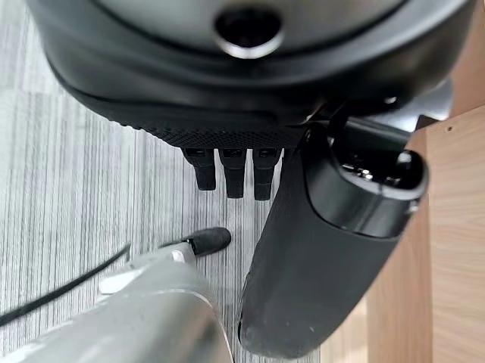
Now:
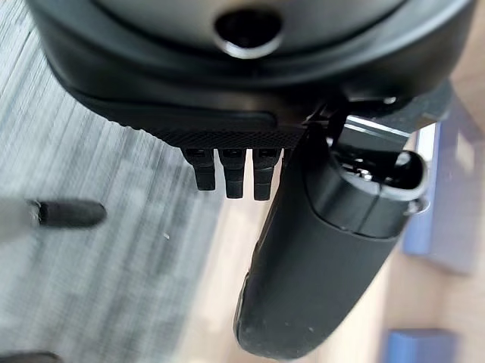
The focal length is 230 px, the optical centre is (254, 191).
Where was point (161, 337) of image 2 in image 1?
hidden
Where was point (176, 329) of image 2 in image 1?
hidden
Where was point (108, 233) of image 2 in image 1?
[235, 250]
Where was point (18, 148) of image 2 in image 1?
[158, 200]
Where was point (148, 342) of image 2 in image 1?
hidden
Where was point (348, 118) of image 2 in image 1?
moved
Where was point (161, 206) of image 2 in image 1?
hidden
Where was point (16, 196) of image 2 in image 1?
[167, 237]
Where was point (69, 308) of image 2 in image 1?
[225, 317]
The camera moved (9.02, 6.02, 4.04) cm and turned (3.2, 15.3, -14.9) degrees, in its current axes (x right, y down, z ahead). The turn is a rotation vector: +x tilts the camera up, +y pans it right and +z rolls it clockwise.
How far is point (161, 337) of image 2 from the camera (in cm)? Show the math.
Same point in image 1: hidden, so can't triangulate
Estimated depth ~ 62.7 cm
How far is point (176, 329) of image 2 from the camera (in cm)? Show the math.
Same point in image 1: hidden, so can't triangulate
Estimated depth ~ 64.3 cm
